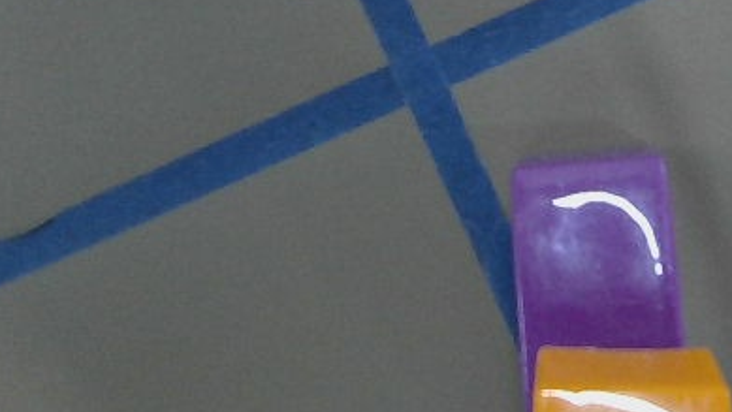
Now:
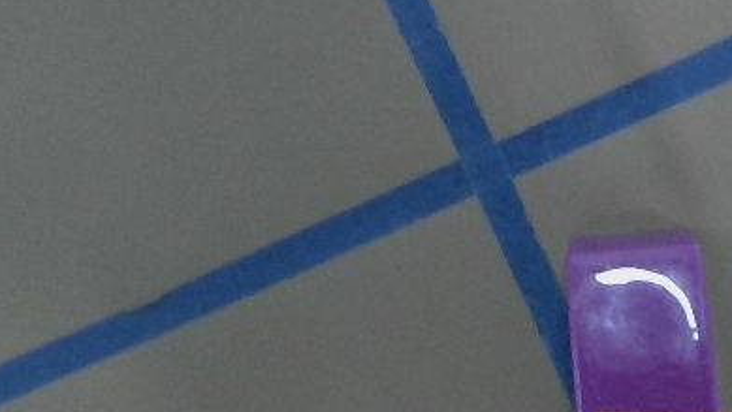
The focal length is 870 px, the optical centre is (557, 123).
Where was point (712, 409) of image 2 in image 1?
[677, 342]
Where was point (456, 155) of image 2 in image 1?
[385, 59]
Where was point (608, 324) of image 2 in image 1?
[558, 247]
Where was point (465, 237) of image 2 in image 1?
[395, 154]
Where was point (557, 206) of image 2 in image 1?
[501, 118]
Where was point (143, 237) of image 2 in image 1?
[24, 155]
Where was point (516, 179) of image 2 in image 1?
[454, 87]
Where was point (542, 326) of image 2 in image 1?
[483, 255]
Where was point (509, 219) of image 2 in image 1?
[445, 133]
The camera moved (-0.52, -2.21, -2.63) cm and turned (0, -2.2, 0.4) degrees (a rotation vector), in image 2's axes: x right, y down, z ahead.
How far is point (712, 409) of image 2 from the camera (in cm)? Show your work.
Match in image 1: (677, 342)
Lens distortion: small
With the camera's turn undone = (677, 342) rotated by (0, 2.2, -0.4) degrees = (713, 342)
Disparity in y = 342 - 409 = -67 px
Pixels from centre = 342 - 123 = 219 px
Depth = (focal length × move down - pixels from centre × move ahead) / disparity = (870 × (-2.21) - 219 × (-2.63)) / (-67) = (-1922.7 - (-575.97)) / (-67) = -1346.73 / (-67) = 20.1 cm
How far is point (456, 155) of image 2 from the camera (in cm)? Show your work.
Match in image 1: (385, 59)
Lens distortion: small
With the camera's turn undone = (385, 59) rotated by (0, 2.2, -0.4) degrees = (419, 61)
Disparity in y = 61 - 155 = -94 px
Pixels from centre = 61 - 123 = -62 px
Depth = (focal length × move down - pixels from centre × move ahead) / disparity = (870 × (-2.21) - (-62) × (-2.63)) / (-94) = (-1922.7 - 163.06) / (-94) = -2085.76 / (-94) = 22.2 cm
